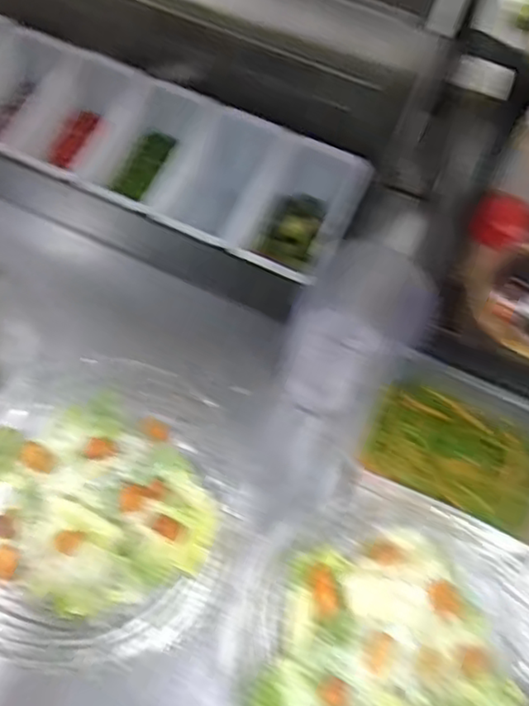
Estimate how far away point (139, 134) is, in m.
0.60
